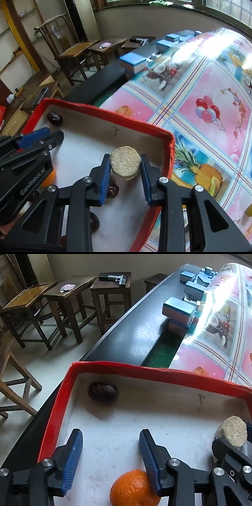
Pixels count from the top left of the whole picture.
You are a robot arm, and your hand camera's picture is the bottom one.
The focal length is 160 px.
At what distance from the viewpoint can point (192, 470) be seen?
71 mm

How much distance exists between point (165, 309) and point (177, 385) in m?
0.113

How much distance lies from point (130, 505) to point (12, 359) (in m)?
0.912

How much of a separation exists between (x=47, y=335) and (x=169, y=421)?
4.896ft

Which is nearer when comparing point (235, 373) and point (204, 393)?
point (204, 393)

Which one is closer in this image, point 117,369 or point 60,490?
point 60,490

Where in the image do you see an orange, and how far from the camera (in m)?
(133, 494), 0.075 m

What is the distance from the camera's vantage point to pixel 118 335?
0.200 m

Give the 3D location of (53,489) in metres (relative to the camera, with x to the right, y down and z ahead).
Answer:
(-0.035, 0.054, 0.056)

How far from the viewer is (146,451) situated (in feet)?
0.308

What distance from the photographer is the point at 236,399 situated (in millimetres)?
137

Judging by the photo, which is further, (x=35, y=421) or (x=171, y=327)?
(x=171, y=327)

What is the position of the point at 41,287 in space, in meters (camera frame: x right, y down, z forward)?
(-0.671, -0.793, 0.982)

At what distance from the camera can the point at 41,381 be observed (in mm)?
1043

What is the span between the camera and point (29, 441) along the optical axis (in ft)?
0.409

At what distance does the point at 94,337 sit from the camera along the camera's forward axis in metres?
1.256

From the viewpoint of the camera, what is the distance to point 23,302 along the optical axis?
860mm

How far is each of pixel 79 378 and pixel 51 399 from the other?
0.044m
